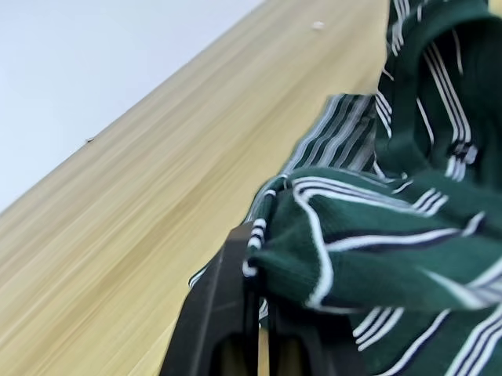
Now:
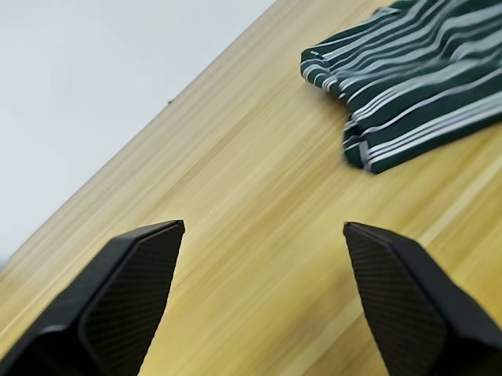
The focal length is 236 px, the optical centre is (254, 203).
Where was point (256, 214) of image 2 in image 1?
hidden
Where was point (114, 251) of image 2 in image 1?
on the gripper
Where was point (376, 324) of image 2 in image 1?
on the gripper
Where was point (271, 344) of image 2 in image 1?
out of view
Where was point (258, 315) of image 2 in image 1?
out of view
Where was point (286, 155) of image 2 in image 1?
hidden
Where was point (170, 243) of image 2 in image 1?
on the gripper
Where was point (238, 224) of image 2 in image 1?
hidden
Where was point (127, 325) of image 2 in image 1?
on the gripper
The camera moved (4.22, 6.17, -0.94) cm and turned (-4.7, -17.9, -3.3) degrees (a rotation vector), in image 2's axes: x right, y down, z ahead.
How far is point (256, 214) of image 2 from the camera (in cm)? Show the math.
Same point in image 1: hidden, so can't triangulate
Depth by eye ~ 21.7 cm
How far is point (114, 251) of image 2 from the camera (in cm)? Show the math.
Same point in image 1: it moves with the camera, so can't triangulate
Depth by eye ~ 6.5 cm
